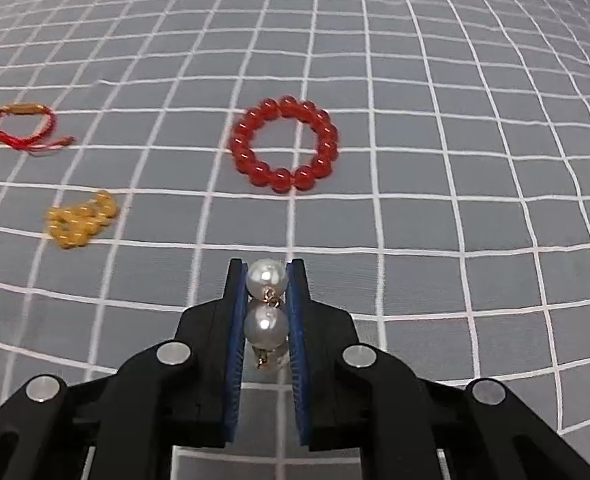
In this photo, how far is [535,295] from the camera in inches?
8.38

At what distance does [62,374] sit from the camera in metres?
0.19

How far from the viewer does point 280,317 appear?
4.46 inches

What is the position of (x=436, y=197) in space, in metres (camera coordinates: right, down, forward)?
(0.086, -0.024, 0.245)

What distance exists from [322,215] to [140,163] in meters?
0.12

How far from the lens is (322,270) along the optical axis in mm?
222

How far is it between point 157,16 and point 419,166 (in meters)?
0.29

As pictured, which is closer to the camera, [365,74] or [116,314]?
[116,314]

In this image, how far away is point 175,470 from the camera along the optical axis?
0.562 feet

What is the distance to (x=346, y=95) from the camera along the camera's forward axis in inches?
11.46

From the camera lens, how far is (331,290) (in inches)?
8.55

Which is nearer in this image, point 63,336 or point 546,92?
point 63,336

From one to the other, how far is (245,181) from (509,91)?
0.23m

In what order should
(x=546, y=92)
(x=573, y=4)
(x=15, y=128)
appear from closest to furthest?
(x=15, y=128) < (x=546, y=92) < (x=573, y=4)

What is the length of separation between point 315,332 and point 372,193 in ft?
0.56

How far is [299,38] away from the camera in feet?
1.09

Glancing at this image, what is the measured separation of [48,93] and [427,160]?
30.6cm

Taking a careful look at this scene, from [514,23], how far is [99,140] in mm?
415

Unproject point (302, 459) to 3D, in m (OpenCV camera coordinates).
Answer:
(0.005, 0.103, 0.177)

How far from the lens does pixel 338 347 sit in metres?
0.08

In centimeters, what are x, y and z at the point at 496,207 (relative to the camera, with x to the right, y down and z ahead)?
(12.6, -1.6, 24.1)

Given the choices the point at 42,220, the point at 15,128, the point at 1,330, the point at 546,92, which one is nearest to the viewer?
the point at 1,330
